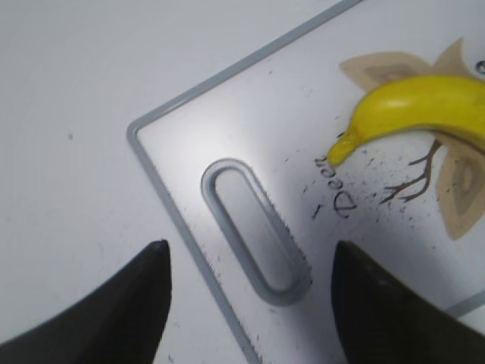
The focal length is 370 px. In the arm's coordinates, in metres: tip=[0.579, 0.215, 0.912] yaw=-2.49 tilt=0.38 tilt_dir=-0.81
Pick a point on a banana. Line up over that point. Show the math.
Banana: pixel (445, 104)
Going straight down, the gripper lands at: (257, 221)
Gap right in the picture ≈ 0.109 m
Gap up in the picture ≈ 0.074 m
Picture right, in the arm's axes = (cos(yaw), sin(yaw)) = (cos(-2.49), sin(-2.49)) = (-0.795, -0.606)
Picture up, in the arm's axes = (-sin(yaw), cos(yaw)) = (0.606, -0.795)
Move = gap right × picture right + gap up × picture up = 0.109 × (-0.795, -0.606) + 0.074 × (0.606, -0.795) = (-0.042, -0.125) m
New position = tip + move = (0.579, 0.215) + (-0.042, -0.125) = (0.537, 0.090) m
Distance to move = √((-0.042)² + (-0.125)²) = 0.132 m
Already lined up (within 0.02 m)? 0.132 ≥ 0.02, so no
